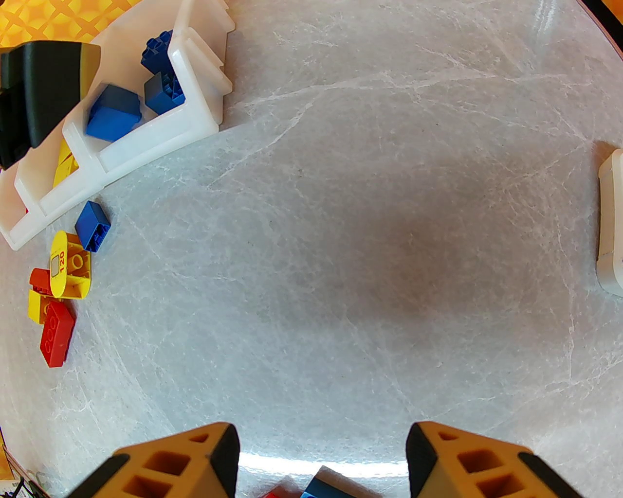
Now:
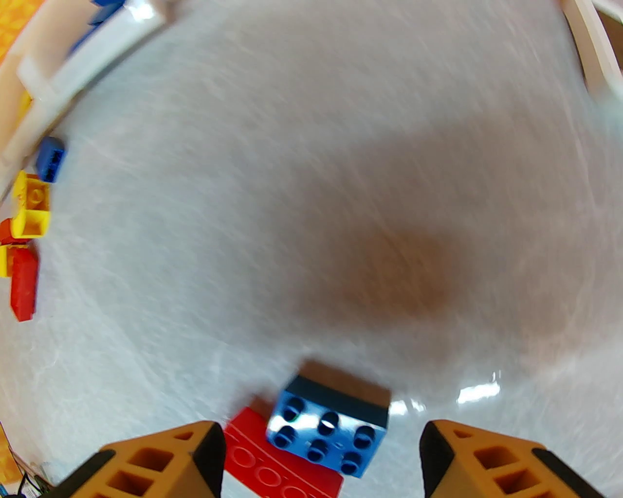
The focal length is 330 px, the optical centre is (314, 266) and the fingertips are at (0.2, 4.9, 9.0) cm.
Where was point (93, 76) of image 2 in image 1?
[143, 163]
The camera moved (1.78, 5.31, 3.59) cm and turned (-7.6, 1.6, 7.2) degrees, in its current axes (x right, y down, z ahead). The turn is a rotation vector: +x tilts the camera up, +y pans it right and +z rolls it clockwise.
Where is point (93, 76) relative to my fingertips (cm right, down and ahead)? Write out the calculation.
Match in image 1: (143, 163)
Lens distortion: too large to triangulate
Depth by eye ~ 16.0 cm
Right of the camera ~ -16.2 cm
Down from the camera ~ -14.0 cm
Offset = (right, down, depth) - fingertips = (-16.2, -14.0, 16.0) - (0.2, 4.9, 9.0) = (-16.4, -18.9, 7.0) cm
Between the fingers? no
